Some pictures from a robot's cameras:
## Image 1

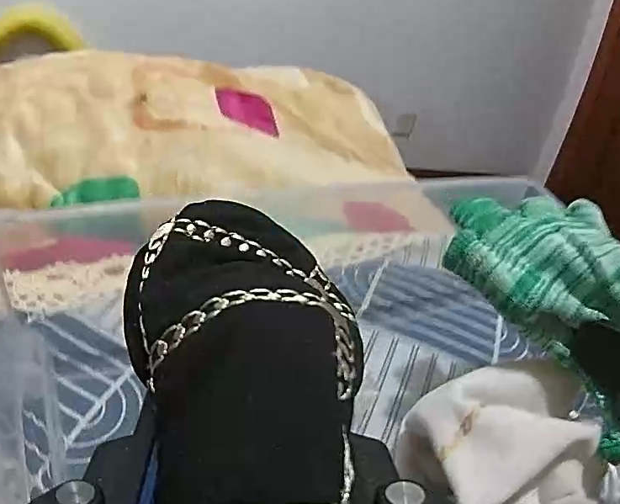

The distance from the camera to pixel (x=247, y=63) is 147.0 centimetres.
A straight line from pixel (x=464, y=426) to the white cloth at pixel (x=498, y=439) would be 1.1 centimetres long.
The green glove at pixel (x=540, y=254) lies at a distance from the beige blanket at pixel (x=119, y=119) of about 51.9 centimetres.
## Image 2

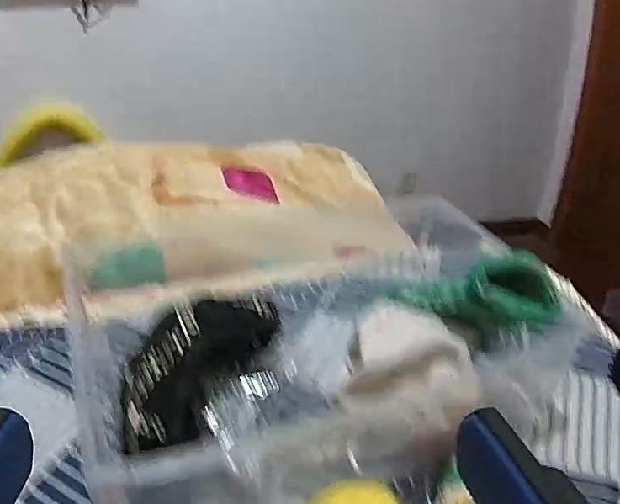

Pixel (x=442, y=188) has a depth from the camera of 208.4 centimetres.
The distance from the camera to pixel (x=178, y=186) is 74.1 centimetres.
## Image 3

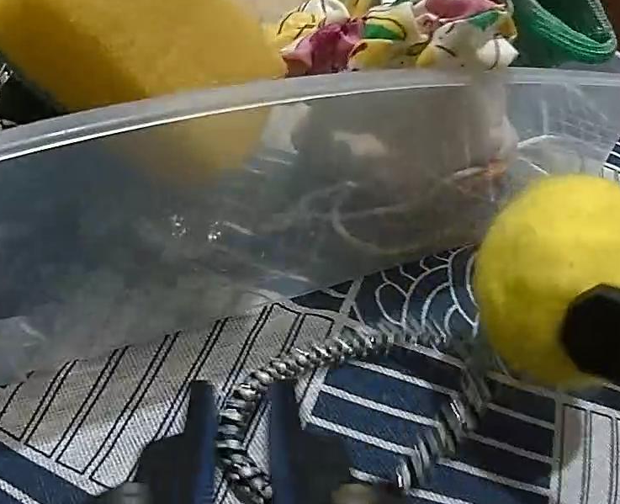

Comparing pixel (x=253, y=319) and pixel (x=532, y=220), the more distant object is pixel (x=253, y=319).
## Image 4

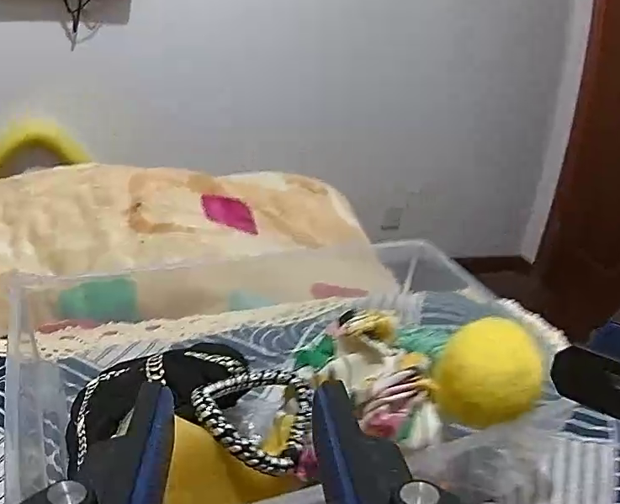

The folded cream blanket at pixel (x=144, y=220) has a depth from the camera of 69.1 centimetres.
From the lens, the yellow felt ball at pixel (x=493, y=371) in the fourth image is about 19.5 centimetres away.
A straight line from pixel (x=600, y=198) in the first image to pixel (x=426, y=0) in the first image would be 110.7 centimetres long.
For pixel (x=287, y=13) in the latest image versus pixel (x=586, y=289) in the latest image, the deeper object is pixel (x=586, y=289) in the latest image.
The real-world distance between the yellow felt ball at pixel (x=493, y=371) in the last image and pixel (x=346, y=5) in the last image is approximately 159.4 centimetres.
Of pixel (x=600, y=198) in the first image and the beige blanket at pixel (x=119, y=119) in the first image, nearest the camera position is the beige blanket at pixel (x=119, y=119) in the first image.
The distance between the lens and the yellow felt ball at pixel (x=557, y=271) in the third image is 9.3 centimetres.
